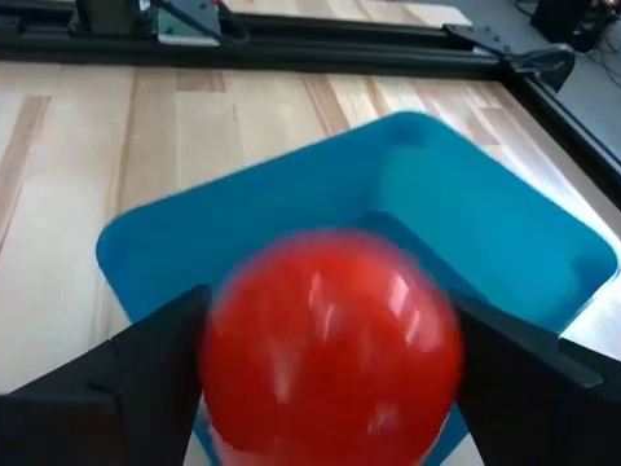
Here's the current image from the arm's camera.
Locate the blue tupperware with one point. (489, 221)
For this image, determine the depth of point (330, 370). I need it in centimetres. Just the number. 7.1
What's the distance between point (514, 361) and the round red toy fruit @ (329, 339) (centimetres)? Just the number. 3.4
